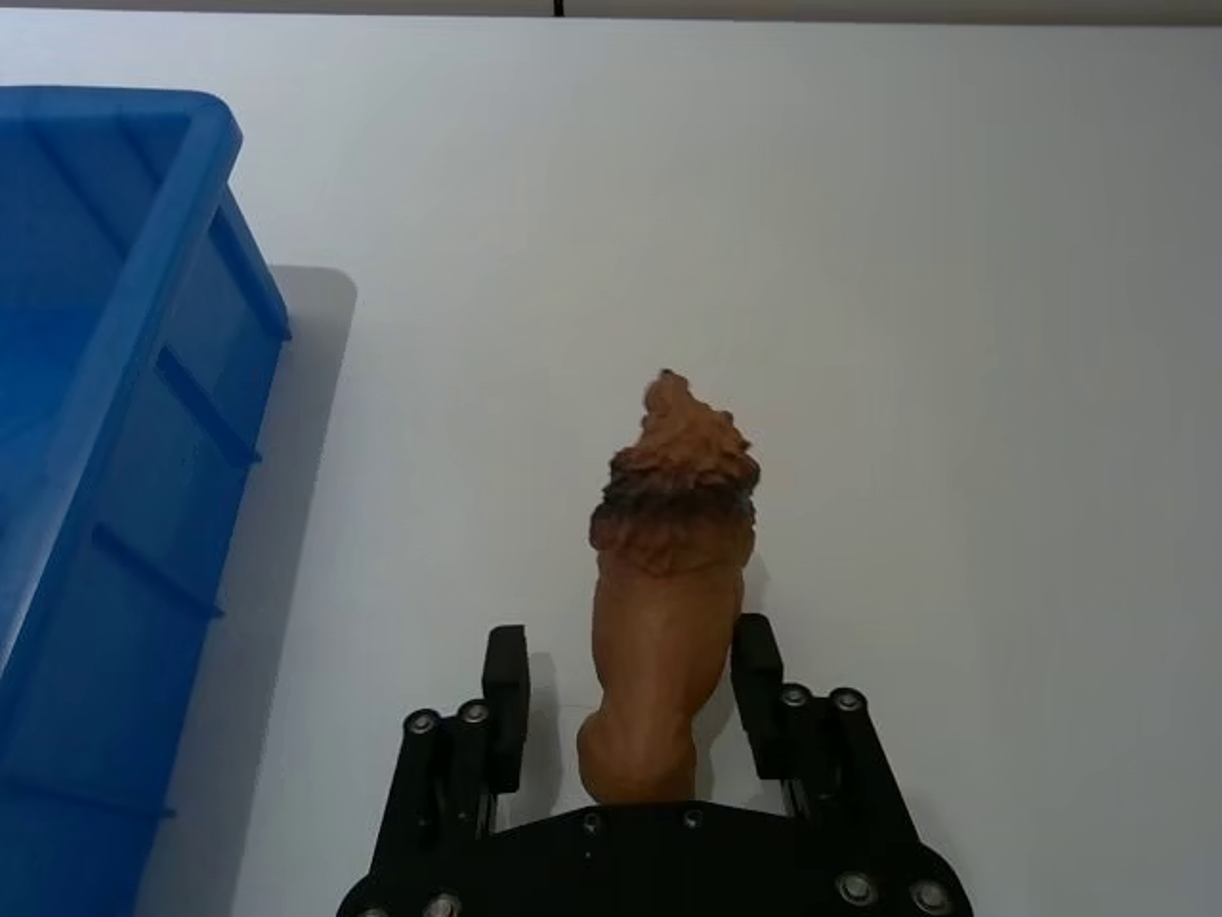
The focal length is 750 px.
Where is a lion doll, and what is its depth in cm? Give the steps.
Position in the image: (665, 610)
Edge pixels: (596, 578), (740, 607)
Size in pixels = sqrt((740 - 596)**2 + (607 - 578)**2) = 147 px
Physical size ~ 3.0 cm
Depth = focal length * physical size / size in pixels = 750 * 3.0 / 147 = 15.3 cm
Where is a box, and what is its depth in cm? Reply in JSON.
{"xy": [117, 480], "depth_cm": 15.3}
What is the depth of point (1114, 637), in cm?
19.4
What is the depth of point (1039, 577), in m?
0.203
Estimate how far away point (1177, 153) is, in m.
0.285
